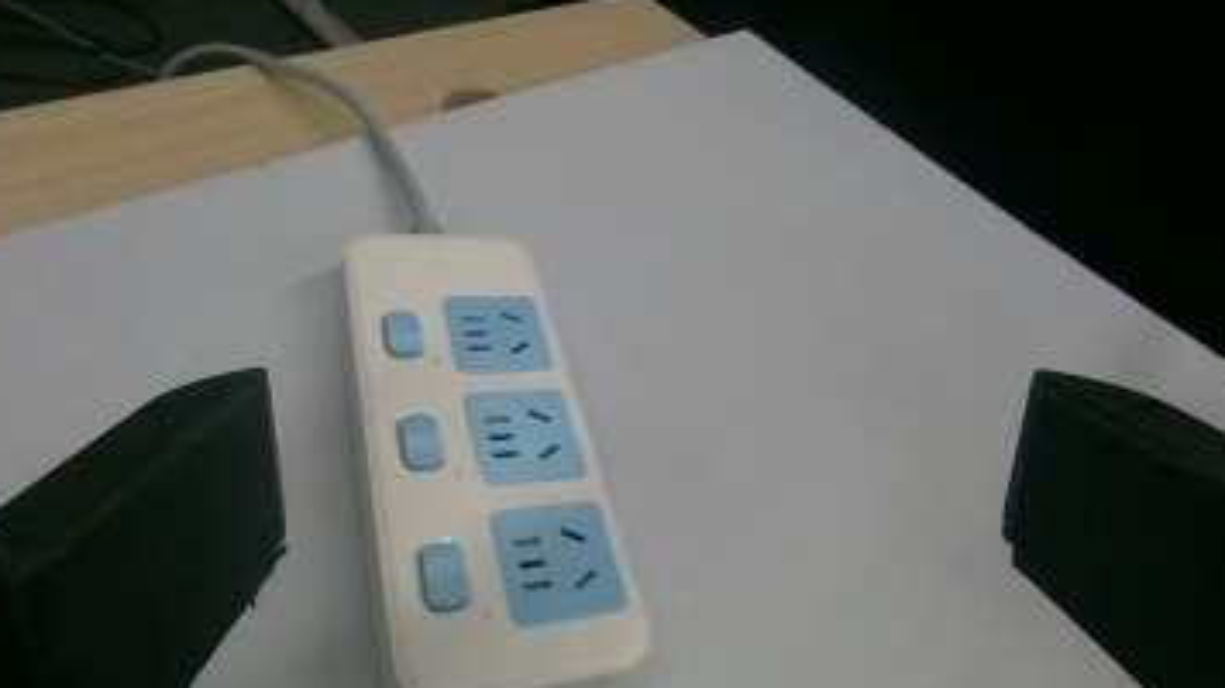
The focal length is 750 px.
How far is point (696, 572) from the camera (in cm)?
25.5
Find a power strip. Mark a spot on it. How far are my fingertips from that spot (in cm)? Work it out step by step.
Where the fingertips would meet: at (638, 394), depth ≈ 11.4 cm
Power strip: at (510, 610), depth ≈ 19.9 cm
Forward = object depth − fingertip depth = 19.9 − 11.4 = 8.5 cm
Right of the fingertips ≈ -2.7 cm
Down from the fingertips ≈ 6.4 cm
Total distance = √(forward² + right² + down²) = √(8.5² + (-2.7)² + 6.4²) = 11.0 cm
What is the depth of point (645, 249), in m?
0.36
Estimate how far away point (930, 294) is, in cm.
40.5
